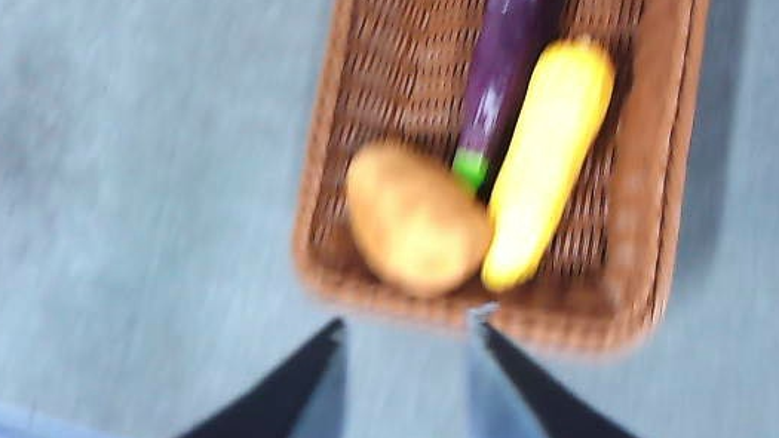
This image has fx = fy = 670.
If the items were numbered upward starting from the bottom of the picture, which of the yellow corn cob or the potato gets the smaller number?
Answer:
the potato
Suppose the yellow corn cob is centered in the frame; which way should the camera turn to center the potato instead, left or right?
Answer:
left
From the camera's viewpoint, would 'go right of the potato' be a good hint for finding the yellow corn cob?
Answer:
yes
With y pointing up, when moving the mouse from the yellow corn cob to the potato, is the vertical offset positive or negative?
Answer:
negative
